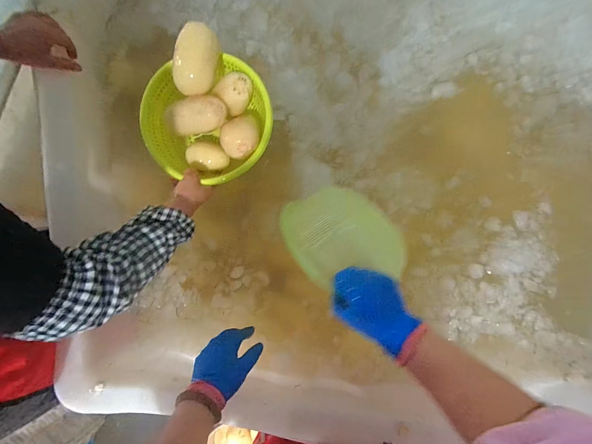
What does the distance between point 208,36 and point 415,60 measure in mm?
488

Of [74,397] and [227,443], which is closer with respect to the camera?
[74,397]

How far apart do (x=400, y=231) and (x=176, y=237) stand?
482mm

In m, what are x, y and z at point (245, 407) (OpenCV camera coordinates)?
(-0.086, 0.314, 0.483)

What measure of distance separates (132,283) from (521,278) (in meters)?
0.769

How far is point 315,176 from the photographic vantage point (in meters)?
0.685

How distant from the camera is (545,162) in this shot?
26.58 inches

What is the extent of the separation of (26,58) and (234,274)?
55.4 cm

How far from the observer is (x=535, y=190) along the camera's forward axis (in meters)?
0.664

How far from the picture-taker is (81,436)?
1014 millimetres

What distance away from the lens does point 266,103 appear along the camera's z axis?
0.563m

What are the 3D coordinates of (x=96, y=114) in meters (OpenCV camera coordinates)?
(-0.450, -0.242, 0.646)

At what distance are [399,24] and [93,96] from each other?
0.735 metres

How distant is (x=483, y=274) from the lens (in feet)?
2.103

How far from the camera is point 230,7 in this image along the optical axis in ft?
2.388

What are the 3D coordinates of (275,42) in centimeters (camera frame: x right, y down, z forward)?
(-5.2, -45.0, 71.7)

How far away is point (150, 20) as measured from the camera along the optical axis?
28.28 inches

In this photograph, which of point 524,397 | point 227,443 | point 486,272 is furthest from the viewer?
point 227,443

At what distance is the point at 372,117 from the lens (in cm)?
69.2

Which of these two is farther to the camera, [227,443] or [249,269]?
[227,443]

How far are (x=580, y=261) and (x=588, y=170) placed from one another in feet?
0.684

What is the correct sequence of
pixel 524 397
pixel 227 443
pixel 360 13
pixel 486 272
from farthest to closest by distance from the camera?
pixel 227 443 > pixel 360 13 > pixel 486 272 > pixel 524 397

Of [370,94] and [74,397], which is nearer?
[74,397]
